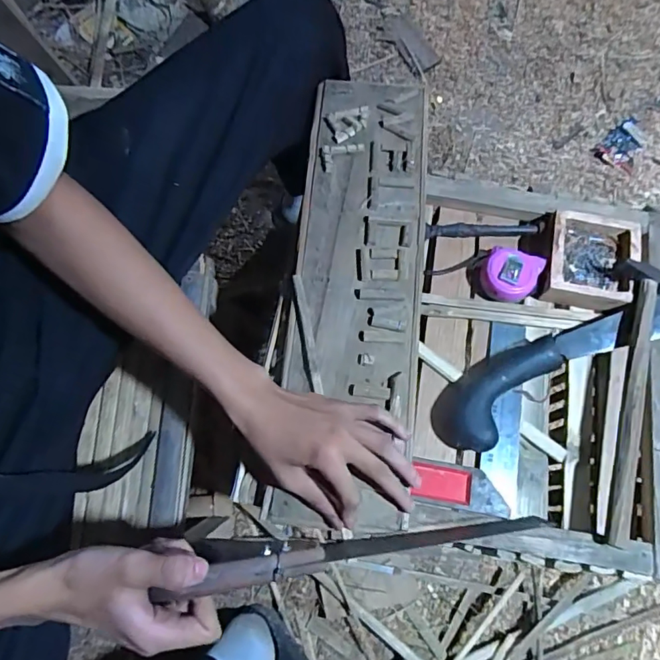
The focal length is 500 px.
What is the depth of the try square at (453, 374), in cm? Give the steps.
Edge pixels: (520, 327), (511, 514)
Actual span ≈ 19.2 cm
Apparent span = √((520 − 511)² + (514 − 327)²) = 187 px
Depth = focal length × actual span / apparent span = 500 × 19.2 / 187 = 51.3 cm
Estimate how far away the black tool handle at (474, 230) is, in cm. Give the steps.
Edge pixels: (425, 231), (539, 228)
Actual span ≈ 13.2 cm
Apparent span = √((539 − 425)² + (231 − 228)²) = 114 px
Depth = focal length × actual span / apparent span = 500 × 13.2 / 114 = 57.9 cm
